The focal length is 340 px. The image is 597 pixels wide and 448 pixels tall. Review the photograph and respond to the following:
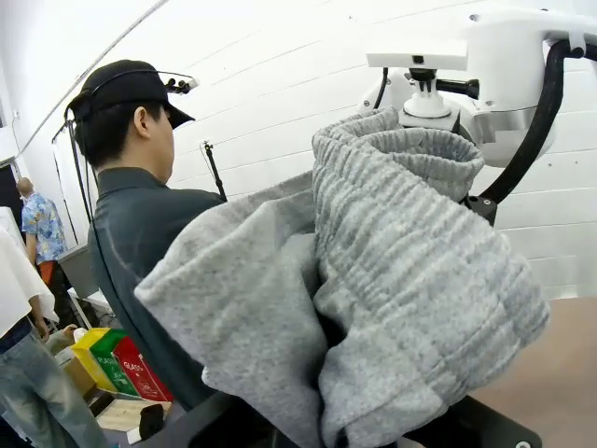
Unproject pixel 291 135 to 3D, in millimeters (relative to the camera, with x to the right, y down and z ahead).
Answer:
(-32, -513, 1827)

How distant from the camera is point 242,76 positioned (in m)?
1.805

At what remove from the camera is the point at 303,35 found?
155.9cm

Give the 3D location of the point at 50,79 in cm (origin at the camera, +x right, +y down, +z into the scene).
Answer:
(-247.1, -148.7, 249.7)

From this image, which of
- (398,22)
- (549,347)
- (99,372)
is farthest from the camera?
(99,372)

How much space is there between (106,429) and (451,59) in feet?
8.545

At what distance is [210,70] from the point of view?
6.144 ft

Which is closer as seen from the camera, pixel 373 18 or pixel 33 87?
pixel 373 18

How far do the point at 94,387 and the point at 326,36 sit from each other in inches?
117.45

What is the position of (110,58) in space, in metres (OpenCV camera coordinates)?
(-1.475, -1.341, 2.141)

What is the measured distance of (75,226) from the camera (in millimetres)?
3181

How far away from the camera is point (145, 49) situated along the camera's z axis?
1.997 metres

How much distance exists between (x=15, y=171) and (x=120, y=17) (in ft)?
9.510

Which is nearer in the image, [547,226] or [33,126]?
[547,226]

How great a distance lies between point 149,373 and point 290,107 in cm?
174.5

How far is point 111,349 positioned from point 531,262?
254.4cm

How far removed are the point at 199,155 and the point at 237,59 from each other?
2.321ft

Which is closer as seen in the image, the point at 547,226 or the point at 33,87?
the point at 547,226

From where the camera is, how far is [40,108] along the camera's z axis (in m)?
2.757

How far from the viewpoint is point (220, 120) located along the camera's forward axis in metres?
1.993

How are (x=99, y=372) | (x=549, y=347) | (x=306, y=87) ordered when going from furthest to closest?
1. (x=99, y=372)
2. (x=306, y=87)
3. (x=549, y=347)

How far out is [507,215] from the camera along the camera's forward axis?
1.496 meters

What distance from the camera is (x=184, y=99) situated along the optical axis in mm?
2045
